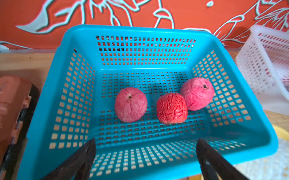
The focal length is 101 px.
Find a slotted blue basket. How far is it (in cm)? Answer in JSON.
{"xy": [141, 30], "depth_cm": 23.1}
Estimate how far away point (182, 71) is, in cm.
32.7
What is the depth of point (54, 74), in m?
0.155
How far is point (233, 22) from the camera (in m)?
0.357
